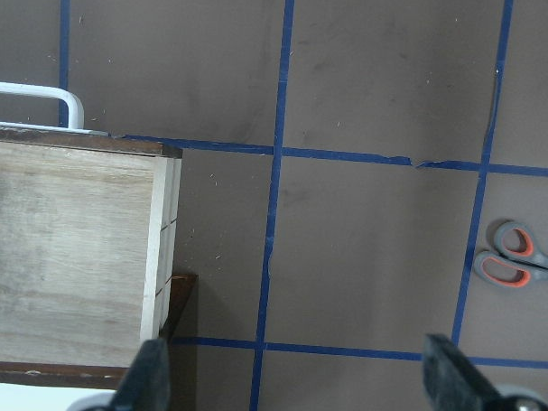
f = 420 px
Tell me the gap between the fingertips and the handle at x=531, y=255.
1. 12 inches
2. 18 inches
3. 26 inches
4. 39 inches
2.
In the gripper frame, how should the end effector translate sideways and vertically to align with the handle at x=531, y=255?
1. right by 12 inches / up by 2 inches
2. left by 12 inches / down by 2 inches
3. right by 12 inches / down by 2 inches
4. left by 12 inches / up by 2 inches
3.
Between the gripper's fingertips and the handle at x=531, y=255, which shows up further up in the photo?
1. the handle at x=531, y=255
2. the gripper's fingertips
1.
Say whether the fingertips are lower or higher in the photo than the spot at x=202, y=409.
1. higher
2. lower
1.
